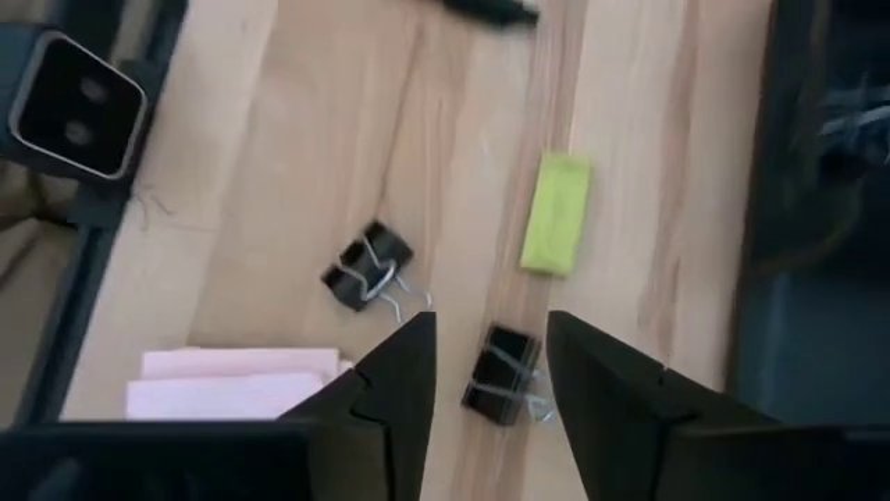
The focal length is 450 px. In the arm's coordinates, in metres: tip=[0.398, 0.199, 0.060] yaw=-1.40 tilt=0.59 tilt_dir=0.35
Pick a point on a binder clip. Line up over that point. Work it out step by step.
Binder clip: at (497, 375)
Where the gripper would land: (494, 337)
Gap right in the picture: about 0.001 m
Gap up in the picture: about -0.013 m
Picture right, in the arm's axes = (cos(yaw), sin(yaw)) = (cos(-1.40), sin(-1.40)) = (0.170, -0.985)
Picture up, in the arm's axes = (-sin(yaw), cos(yaw)) = (0.985, 0.170)
Move = gap right * picture right + gap up * picture up = 0.001 * (0.170, -0.985) + (-0.013) * (0.985, 0.170) = (-0.013, -0.003) m
Goal = tip + move = (0.398, 0.199) + (-0.013, -0.003) = (0.385, 0.196) m
Length of the move = sqrt((-0.013)^2 + (-0.003)^2) = 0.013 m
Already lined up (within 0.02 m)? 0.013 < 0.02, so yes
